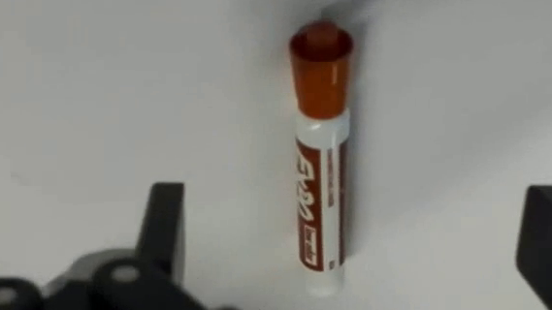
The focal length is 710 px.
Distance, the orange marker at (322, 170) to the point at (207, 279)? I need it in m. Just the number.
0.087
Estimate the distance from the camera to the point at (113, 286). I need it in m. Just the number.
0.114
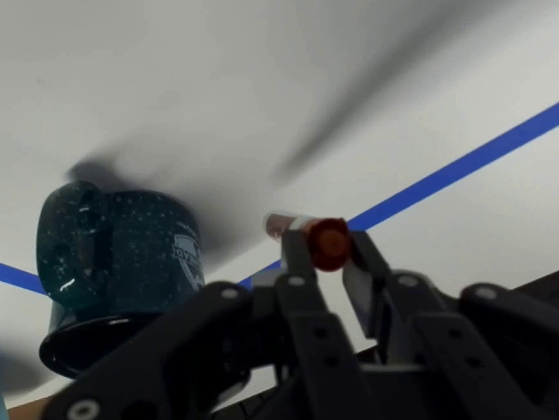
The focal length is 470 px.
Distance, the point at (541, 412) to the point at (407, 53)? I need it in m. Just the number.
0.217
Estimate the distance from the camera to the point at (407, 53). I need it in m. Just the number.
0.259
